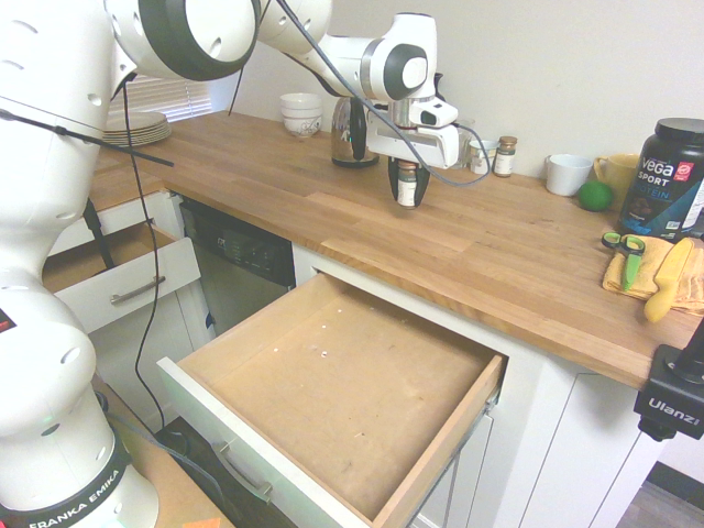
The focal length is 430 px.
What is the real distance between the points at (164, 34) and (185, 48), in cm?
1.8
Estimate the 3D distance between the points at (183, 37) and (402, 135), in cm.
55.0
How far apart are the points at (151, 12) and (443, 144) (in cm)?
54.6
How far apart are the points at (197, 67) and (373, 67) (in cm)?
37.5
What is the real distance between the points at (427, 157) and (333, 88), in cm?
21.5
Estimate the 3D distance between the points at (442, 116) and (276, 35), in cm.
35.3
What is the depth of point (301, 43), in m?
0.515
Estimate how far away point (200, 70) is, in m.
0.369
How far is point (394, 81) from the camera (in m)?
0.670
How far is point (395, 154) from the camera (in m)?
0.863
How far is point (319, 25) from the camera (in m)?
0.504
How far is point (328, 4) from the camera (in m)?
0.500
